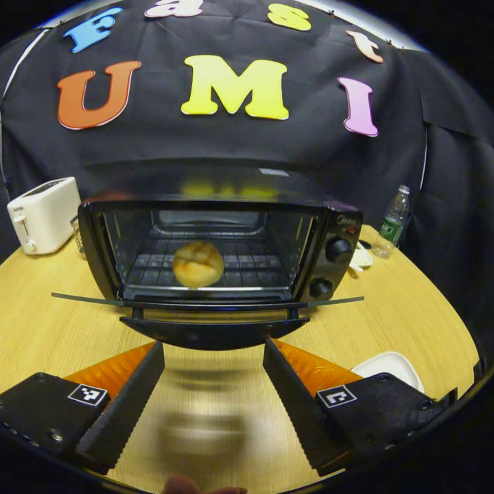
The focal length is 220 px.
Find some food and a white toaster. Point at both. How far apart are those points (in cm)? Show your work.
Food: pixel (199, 266), depth ≈ 26.4 cm
White toaster: pixel (44, 210), depth ≈ 35.7 cm
Gap in the image plane ≈ 38.2 cm
Depth gap = 35.7 − 26.4 = 9.3 cm
Straight-line distance = √(gap in the image plane² + depth gap²) = √(38.2² + 9.3²) = 39.3 cm
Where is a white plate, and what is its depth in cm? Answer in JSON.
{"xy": [388, 362], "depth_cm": 19.9}
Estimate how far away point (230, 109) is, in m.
0.54
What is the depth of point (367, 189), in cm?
65.5
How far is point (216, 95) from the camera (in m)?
0.52
